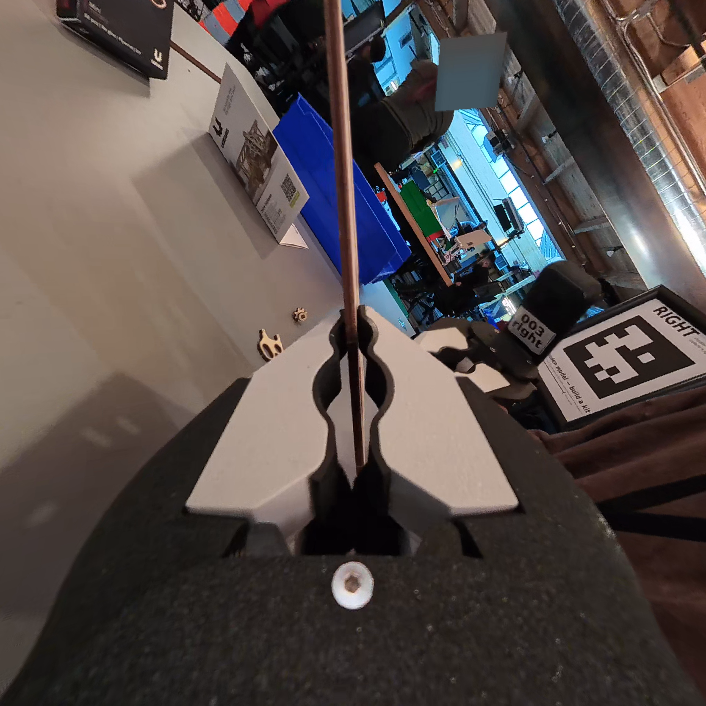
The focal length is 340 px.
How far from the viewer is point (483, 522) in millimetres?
62

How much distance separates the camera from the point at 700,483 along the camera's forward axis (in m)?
0.266

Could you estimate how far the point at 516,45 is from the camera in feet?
11.837

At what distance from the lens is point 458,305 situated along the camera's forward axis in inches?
148.45

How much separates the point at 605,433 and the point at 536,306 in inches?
9.39

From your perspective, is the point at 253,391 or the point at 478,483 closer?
the point at 478,483

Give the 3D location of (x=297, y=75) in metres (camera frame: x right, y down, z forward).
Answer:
(-0.458, -2.350, 2.861)

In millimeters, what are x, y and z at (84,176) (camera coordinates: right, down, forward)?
(-173, -114, 222)

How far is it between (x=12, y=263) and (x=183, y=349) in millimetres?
86

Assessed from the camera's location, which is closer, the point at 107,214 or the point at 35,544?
the point at 35,544

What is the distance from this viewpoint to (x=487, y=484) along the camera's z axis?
2.69 inches

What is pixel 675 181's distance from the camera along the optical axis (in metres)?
2.933

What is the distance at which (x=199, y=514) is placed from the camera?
0.210 feet

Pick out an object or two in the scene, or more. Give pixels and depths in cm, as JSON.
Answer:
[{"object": "thin laser-cut plywood parts sheet", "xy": [341, 153], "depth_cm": 9.9}]

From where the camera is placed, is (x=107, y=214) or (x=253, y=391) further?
(x=107, y=214)

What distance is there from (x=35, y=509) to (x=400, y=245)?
27.46 inches

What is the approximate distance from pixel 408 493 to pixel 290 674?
0.112 feet

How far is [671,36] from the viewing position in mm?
2887
